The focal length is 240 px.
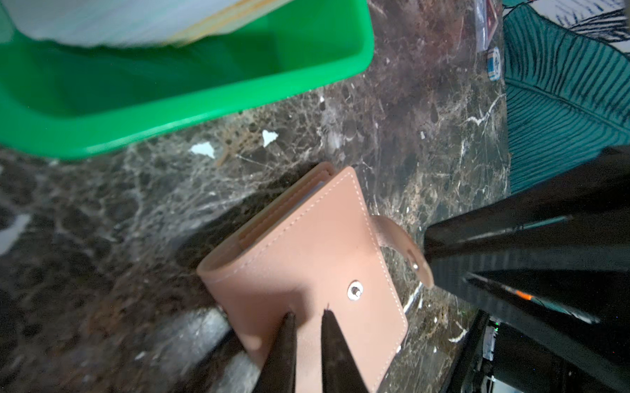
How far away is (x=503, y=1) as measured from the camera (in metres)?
0.42

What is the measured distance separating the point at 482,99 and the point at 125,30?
1.227 ft

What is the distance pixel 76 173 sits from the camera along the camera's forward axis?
0.203 feet

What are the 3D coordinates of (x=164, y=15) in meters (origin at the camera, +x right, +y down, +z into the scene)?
(-0.038, -0.043, 0.057)

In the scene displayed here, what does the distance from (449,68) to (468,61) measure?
0.199ft

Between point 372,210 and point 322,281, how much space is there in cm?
6.7

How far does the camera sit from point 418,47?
0.625 feet

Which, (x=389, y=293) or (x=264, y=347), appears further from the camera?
(x=389, y=293)

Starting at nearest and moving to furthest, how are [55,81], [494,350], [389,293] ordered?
[55,81] → [389,293] → [494,350]

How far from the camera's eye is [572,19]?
375 millimetres

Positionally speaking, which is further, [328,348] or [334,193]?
[334,193]

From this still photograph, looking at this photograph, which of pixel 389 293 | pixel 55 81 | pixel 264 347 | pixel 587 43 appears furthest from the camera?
pixel 587 43

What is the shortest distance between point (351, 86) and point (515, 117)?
0.49 metres

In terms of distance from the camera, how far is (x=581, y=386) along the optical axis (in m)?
0.24

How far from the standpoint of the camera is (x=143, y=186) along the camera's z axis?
72mm

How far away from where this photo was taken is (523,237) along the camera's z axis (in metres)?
0.09

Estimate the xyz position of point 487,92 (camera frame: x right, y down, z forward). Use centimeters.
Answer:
(23.0, -13.0, 32.2)

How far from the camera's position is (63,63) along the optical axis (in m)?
0.06

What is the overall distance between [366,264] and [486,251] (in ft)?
0.17

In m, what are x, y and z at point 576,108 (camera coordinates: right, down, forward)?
(0.432, -0.136, 0.404)

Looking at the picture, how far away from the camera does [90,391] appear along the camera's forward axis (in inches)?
2.62

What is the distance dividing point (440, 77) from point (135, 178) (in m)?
0.25

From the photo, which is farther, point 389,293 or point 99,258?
point 389,293
